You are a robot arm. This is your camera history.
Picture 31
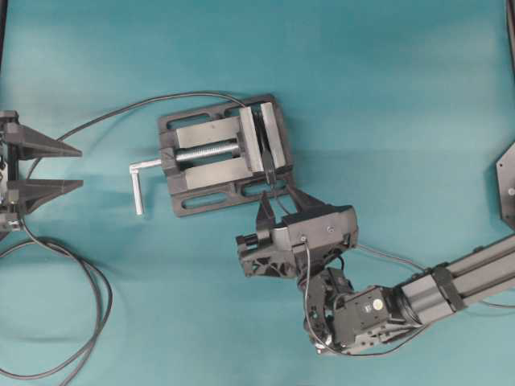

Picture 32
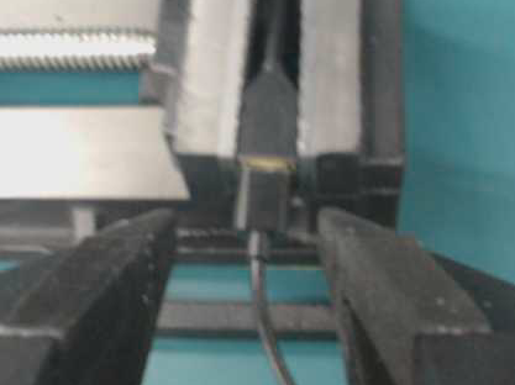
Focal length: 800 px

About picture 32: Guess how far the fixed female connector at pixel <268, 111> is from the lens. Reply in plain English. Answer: I'd estimate 0.213 metres.
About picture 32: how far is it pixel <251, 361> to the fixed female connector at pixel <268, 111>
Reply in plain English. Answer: Approximately 0.072 metres.
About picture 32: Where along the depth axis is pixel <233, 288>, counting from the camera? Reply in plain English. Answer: I'd say 0.234 metres.
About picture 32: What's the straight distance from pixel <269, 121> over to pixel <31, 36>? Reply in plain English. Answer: Straight line: 0.085 metres.
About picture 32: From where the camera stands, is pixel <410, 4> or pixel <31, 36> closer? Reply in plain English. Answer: pixel <31, 36>
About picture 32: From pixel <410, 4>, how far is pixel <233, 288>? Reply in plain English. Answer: Somewhere around 0.128 metres.
